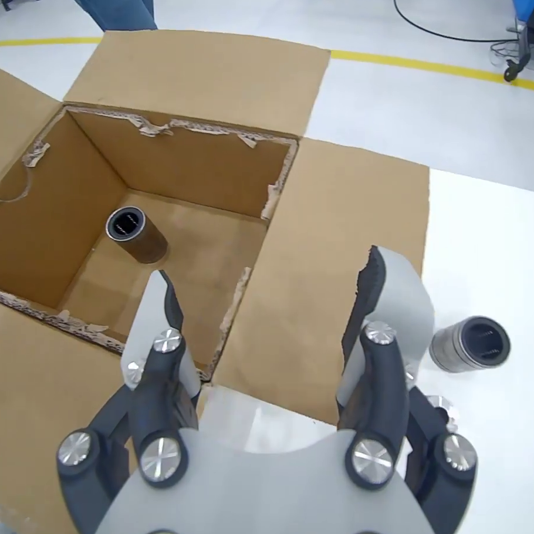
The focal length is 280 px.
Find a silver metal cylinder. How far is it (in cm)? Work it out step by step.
Pixel: (477, 342)
Edges: (465, 319), (472, 369)
Size in pixels = √((472 − 465)² + (369 − 319)²) = 50 px
Actual size ≈ 4.9 cm
Depth = focal length × actual size ÷ size in pixels = 280 × 4.9 ÷ 50 = 27.4 cm
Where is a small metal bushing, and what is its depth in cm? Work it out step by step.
Pixel: (128, 226)
Edges: (113, 212), (160, 259)
Size in pixels = √((160 − 113)² + (259 − 212)²) = 66 px
Actual size ≈ 8.4 cm
Depth = focal length × actual size ÷ size in pixels = 280 × 8.4 ÷ 66 = 35.6 cm
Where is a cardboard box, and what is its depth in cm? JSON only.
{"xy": [188, 127], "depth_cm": 29.4}
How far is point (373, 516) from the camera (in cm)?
4.9
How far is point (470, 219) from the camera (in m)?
0.39
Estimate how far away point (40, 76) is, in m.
1.83
